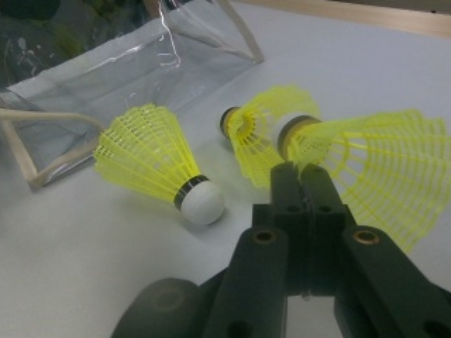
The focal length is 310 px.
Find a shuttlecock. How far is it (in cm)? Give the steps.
Location: (143, 154)
Endpoints: (108, 130), (211, 181)
Size in pixels = √((211 − 108)² + (181 − 130)²) = 115 px
True size ≈ 6.9 cm
Distance = focal length × true size ÷ size in pixels = 310 × 6.9 ÷ 115 = 18.6 cm
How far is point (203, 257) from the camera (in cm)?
17.6
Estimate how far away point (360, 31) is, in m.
0.33
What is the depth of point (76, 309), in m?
0.17
